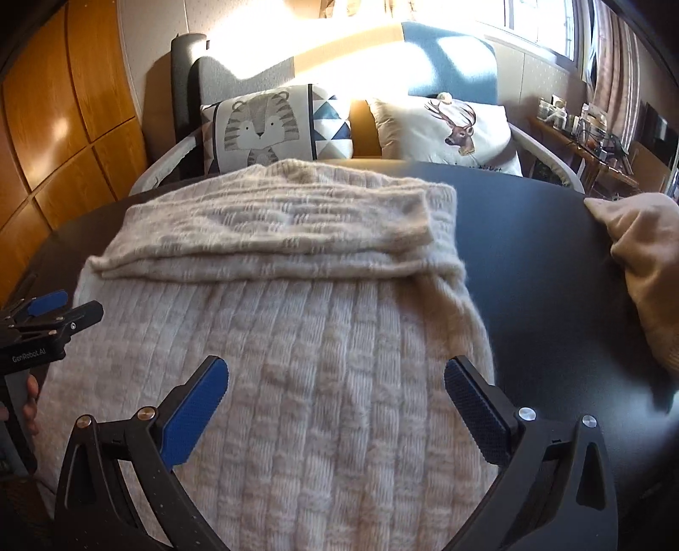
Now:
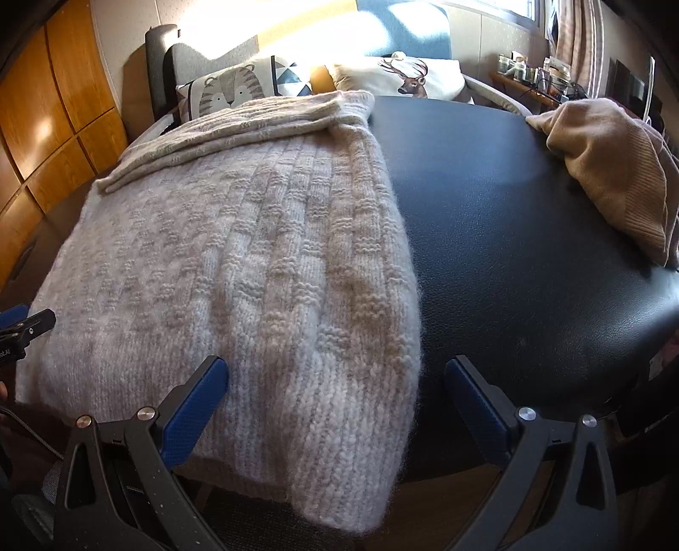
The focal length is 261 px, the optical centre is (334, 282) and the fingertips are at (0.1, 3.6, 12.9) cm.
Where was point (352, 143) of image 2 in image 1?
[453, 318]
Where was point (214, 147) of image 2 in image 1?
[243, 274]
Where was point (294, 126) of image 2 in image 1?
[367, 265]
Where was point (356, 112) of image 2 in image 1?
[452, 249]
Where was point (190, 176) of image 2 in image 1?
[210, 328]
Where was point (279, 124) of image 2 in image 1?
[343, 255]
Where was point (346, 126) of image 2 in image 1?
[444, 283]
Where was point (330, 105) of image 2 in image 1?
[419, 230]
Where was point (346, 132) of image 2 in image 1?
[444, 297]
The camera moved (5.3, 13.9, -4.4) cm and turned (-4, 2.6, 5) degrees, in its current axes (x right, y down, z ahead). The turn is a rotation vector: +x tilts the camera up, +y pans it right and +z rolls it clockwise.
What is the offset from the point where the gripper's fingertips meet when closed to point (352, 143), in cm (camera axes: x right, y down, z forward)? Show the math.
Match in image 1: (453, 318)
Lens distortion: too large to triangulate
Depth by eye: about 21.0 cm
Right of the camera: about 1.6 cm
Down from the camera: about -12.5 cm
From the fingertips = (right, down, depth) - fingertips = (1.6, -12.5, 21.0) - (0.1, 3.6, 12.9) = (1.5, -16.1, 8.1) cm
Would the fingertips close on that exact spot? no
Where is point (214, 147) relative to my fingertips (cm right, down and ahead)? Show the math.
Match in image 1: (243, 274)
Lens distortion: too large to triangulate
Depth by eye: about 25.0 cm
Right of the camera: about -13.9 cm
Down from the camera: about -15.7 cm
From the fingertips = (right, down, depth) - fingertips = (-13.9, -15.7, 25.0) - (0.1, 3.6, 12.9) = (-14.0, -19.3, 12.1) cm
Would the fingertips close on that exact spot? no
